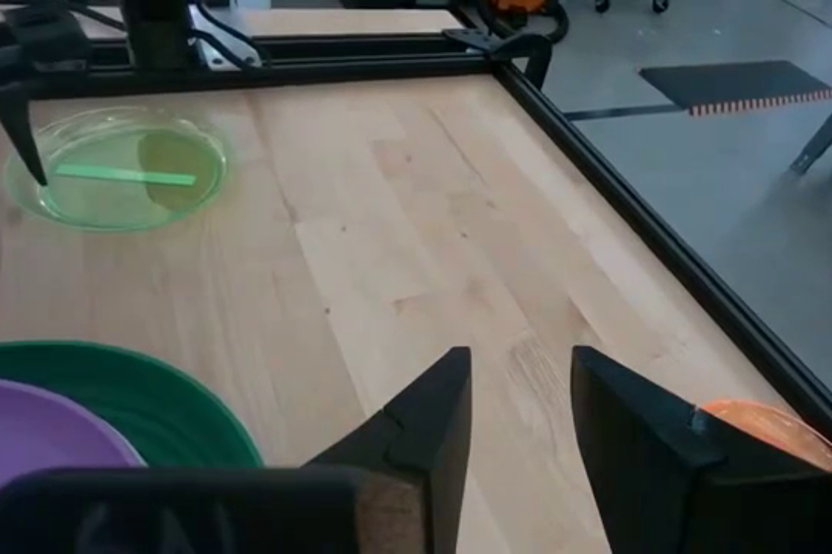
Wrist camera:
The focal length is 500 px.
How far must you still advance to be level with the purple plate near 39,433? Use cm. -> 6.2 cm.
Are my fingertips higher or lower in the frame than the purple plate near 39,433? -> Higher.
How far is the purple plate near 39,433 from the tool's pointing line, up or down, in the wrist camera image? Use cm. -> Down by 6.7 cm.
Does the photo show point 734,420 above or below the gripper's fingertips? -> Below.
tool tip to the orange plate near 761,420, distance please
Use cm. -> 31.6 cm.
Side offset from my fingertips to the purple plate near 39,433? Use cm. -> Left by 17.8 cm.
